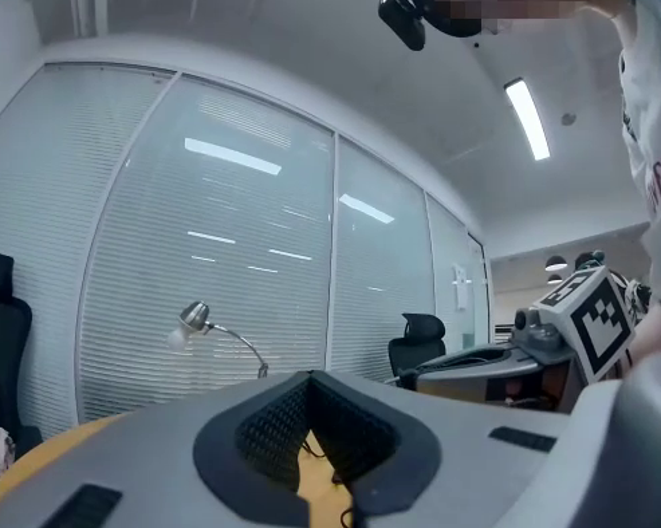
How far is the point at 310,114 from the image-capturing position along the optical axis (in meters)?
1.204

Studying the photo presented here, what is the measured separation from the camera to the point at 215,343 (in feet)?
2.204

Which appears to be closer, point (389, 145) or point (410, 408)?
point (410, 408)

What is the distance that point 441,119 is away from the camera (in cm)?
184.1

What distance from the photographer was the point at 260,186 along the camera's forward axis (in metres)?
0.914

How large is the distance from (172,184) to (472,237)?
342.0 cm

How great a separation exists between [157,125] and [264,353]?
3.904 ft

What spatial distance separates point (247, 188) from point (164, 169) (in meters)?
0.387

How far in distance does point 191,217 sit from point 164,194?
6.16 inches

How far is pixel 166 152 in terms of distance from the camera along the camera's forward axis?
2.206ft

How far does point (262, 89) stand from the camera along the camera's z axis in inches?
41.22

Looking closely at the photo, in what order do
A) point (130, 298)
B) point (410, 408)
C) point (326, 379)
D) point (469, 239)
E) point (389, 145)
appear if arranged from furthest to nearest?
point (469, 239)
point (389, 145)
point (130, 298)
point (326, 379)
point (410, 408)

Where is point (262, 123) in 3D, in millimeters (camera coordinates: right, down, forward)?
(-374, -813, 992)

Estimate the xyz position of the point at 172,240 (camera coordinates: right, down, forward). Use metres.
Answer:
(-0.612, -0.099, 0.648)

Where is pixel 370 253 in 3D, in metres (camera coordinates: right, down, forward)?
(0.251, -0.064, 1.257)

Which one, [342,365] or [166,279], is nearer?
[166,279]

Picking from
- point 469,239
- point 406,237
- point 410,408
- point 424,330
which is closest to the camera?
point 410,408

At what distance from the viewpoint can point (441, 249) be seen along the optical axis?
188.5 centimetres

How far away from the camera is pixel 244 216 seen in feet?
2.760

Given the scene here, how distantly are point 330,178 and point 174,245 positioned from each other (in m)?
0.925

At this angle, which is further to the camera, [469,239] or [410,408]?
[469,239]

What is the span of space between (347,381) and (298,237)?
0.922 metres

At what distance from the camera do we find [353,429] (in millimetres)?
67
